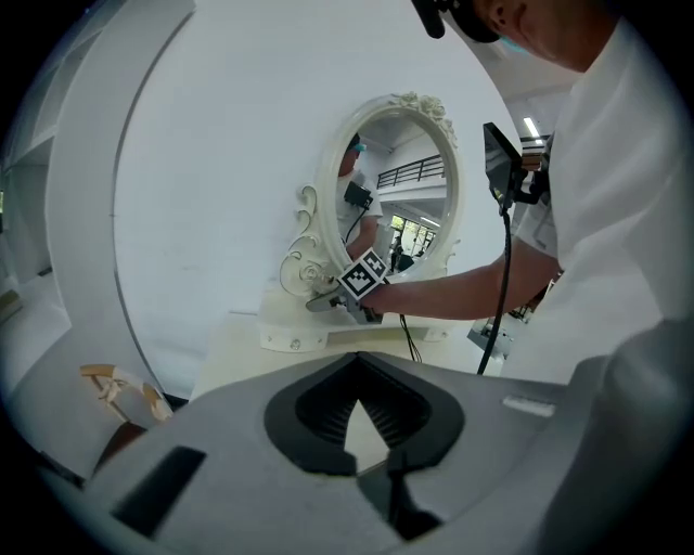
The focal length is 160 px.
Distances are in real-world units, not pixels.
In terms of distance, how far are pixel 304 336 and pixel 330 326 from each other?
3.02 inches

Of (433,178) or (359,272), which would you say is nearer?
(359,272)

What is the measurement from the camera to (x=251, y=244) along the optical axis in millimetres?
390

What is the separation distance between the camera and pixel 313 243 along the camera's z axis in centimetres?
42.2

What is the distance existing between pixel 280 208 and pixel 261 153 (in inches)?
6.02

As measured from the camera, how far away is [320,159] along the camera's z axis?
1.161 feet

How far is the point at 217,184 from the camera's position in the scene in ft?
1.04

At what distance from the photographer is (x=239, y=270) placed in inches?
15.90

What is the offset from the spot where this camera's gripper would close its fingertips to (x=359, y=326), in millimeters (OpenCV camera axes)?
(22, 90, 351)

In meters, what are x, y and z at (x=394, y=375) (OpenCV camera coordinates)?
(0.023, 0.051, 0.075)

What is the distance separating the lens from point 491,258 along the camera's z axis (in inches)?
29.18

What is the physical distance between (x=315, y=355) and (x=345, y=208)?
412 mm

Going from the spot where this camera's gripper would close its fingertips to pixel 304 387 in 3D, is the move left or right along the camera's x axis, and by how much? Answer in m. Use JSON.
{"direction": "left", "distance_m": 0.029}

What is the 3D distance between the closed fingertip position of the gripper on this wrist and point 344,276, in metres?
0.23

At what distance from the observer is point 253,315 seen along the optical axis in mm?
465

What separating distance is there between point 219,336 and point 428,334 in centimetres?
71.0

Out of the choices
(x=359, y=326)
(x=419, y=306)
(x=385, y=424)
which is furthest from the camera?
(x=359, y=326)

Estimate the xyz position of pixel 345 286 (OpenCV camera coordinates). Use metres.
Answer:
(-0.008, 0.020, 0.340)

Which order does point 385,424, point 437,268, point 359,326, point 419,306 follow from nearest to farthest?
point 385,424
point 419,306
point 359,326
point 437,268

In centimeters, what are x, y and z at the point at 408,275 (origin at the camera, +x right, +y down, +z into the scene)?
(21.9, -0.5, 58.5)

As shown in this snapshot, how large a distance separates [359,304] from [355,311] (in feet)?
0.09

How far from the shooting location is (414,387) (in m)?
0.06

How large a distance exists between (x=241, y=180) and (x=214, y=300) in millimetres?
352

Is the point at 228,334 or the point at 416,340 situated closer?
the point at 228,334

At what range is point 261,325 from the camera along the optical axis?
35.4cm

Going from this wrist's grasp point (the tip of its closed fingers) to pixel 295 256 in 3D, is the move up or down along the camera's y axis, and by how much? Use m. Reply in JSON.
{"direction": "up", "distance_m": 0.109}
